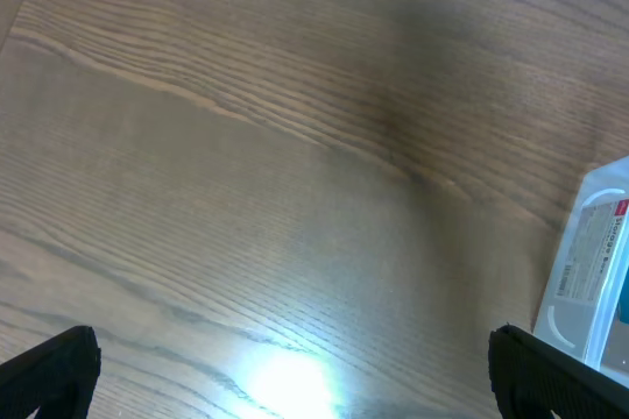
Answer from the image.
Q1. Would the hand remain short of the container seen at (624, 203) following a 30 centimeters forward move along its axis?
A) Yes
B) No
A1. B

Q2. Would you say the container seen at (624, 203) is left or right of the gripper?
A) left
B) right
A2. B

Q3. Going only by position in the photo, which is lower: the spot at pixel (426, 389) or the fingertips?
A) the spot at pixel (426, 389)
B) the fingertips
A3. A

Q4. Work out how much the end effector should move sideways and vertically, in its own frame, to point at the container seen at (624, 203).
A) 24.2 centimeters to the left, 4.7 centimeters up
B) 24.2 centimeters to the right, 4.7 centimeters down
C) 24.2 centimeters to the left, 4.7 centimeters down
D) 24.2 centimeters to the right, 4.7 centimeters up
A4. B

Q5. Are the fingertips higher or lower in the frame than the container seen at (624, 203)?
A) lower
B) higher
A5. A

